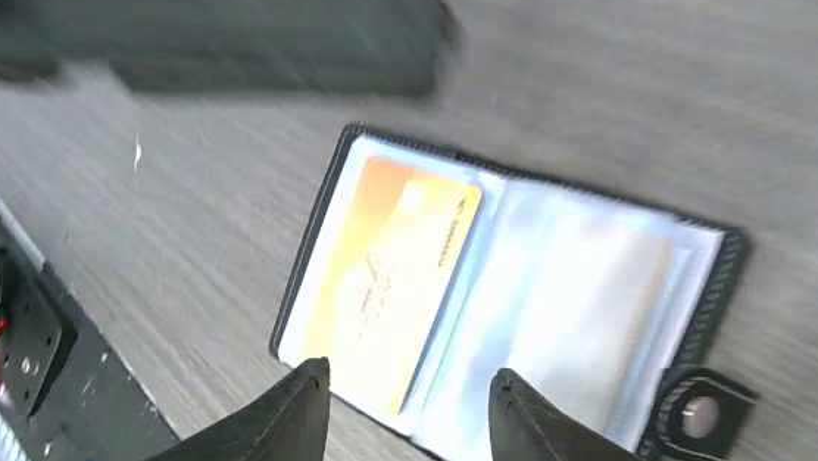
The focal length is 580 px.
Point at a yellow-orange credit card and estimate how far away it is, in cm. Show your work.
Location: (403, 234)
Opposite edges: (344, 393), (426, 172)
Span in pixels = √((426 − 344)² + (393 − 172)²) = 236 px
Real span ≈ 8.7 cm
Depth = focal length × real span ÷ span in pixels = 580 × 8.7 ÷ 236 = 21.4 cm
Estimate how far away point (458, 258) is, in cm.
19.6
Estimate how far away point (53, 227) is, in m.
0.379
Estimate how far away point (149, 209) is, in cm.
31.7
